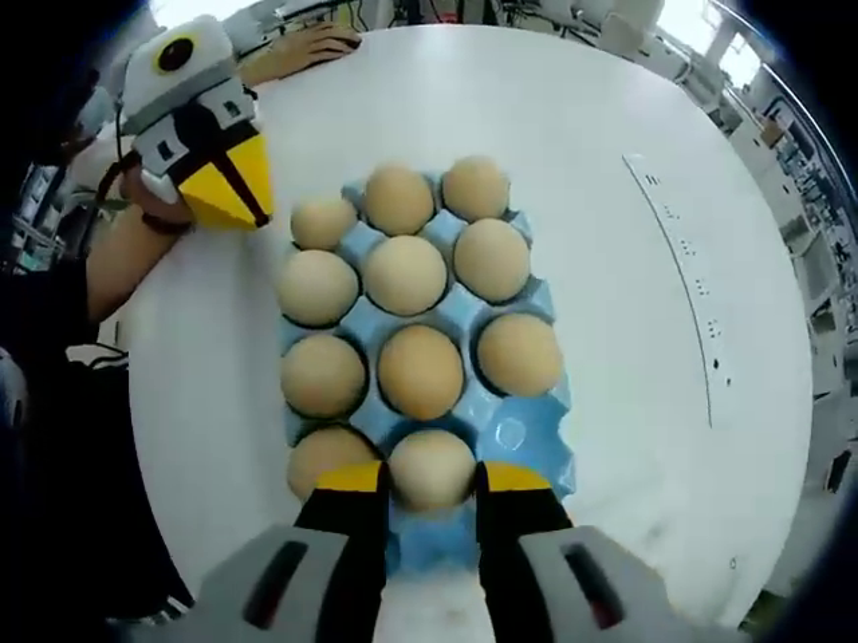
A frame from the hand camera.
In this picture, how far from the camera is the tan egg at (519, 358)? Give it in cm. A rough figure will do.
About 12 cm from the camera.
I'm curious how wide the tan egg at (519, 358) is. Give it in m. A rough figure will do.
Something like 0.04 m.
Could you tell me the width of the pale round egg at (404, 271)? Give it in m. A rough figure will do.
About 0.04 m.
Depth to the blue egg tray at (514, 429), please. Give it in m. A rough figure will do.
Roughly 0.14 m.
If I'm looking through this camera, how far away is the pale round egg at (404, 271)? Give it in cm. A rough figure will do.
It's about 13 cm away.
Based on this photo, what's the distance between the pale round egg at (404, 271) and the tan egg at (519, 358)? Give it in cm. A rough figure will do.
Around 7 cm, point to point.
